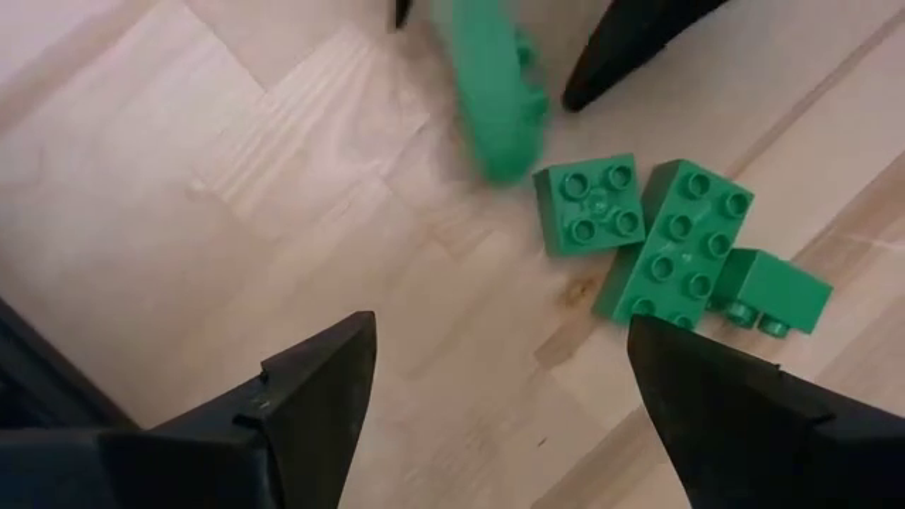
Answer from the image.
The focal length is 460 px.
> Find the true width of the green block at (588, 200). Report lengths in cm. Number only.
3.5
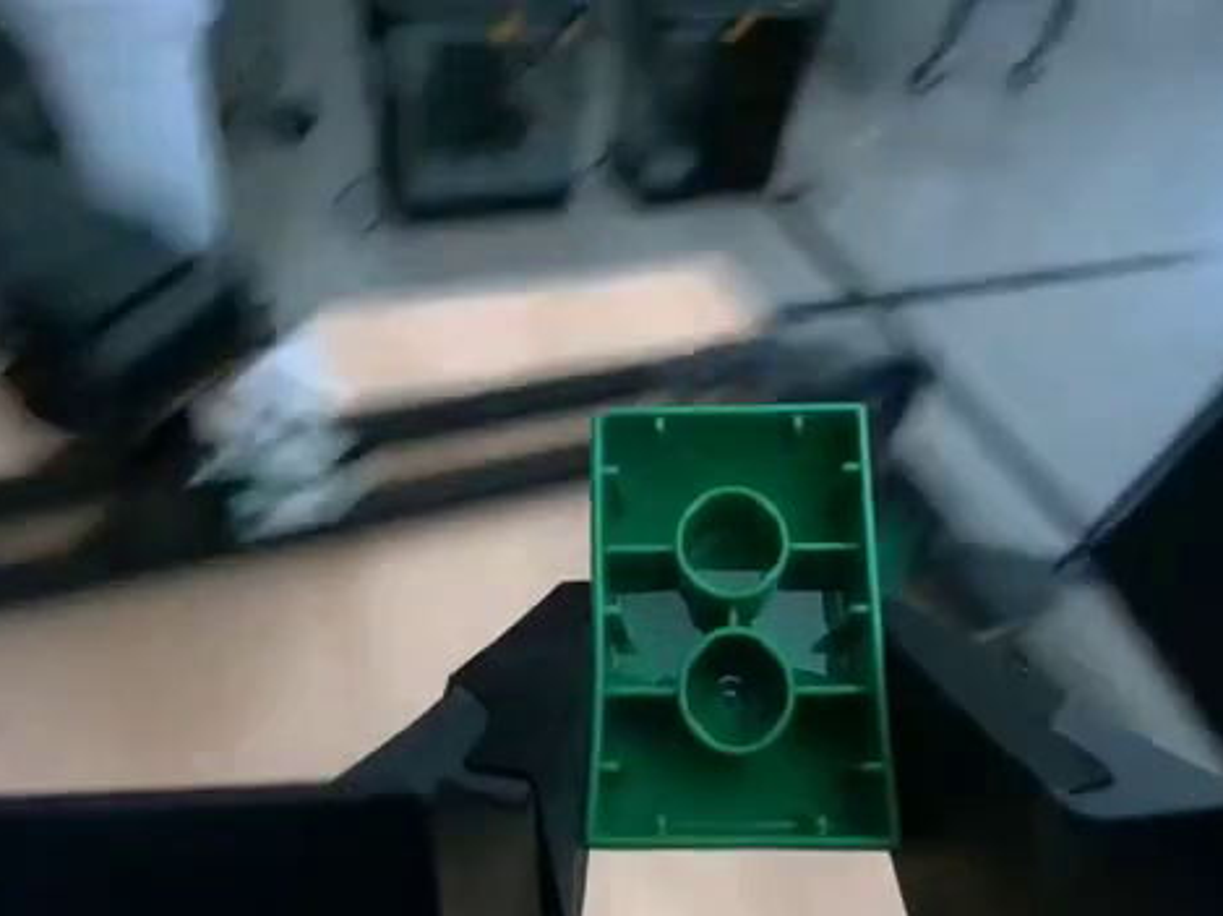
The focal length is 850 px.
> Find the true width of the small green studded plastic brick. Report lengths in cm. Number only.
3.1
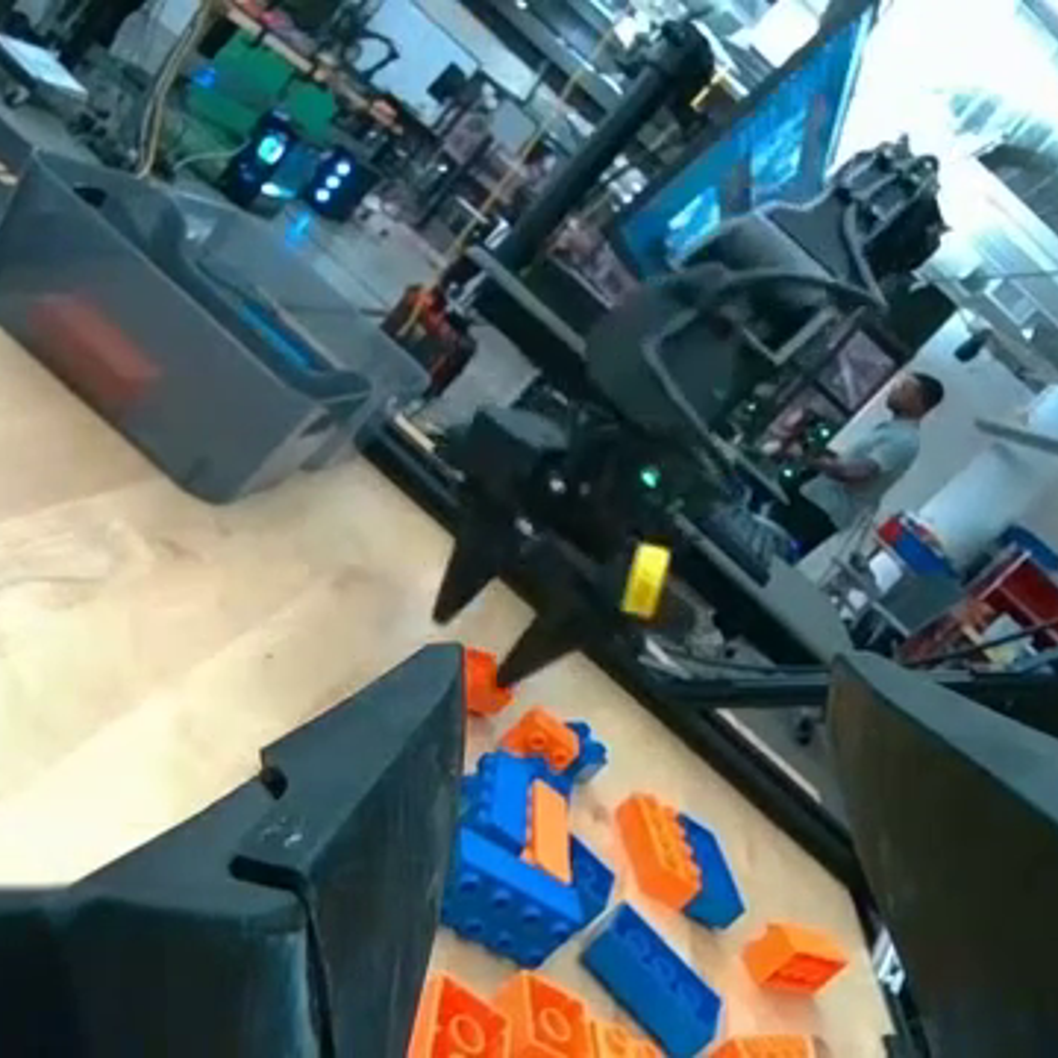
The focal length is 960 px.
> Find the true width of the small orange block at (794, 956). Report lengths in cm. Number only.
4.6
